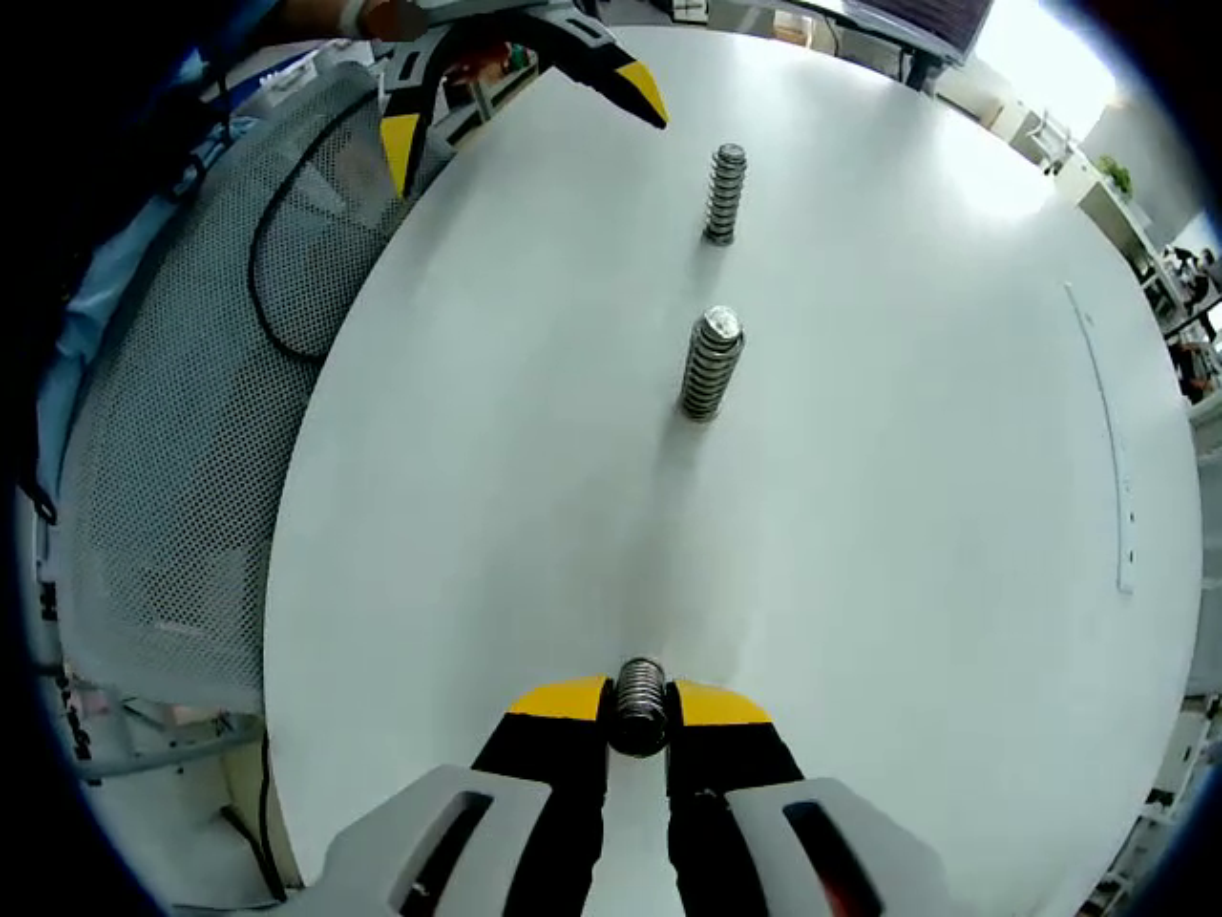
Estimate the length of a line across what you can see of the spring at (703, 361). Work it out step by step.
Real size ≈ 1.5 cm
Edges: (687, 356), (733, 371)
Size in pixels = √((733 - 687)² + (371 - 356)²) = 48 px
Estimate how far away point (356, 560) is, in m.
0.155
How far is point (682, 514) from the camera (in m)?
0.153
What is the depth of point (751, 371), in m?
0.164
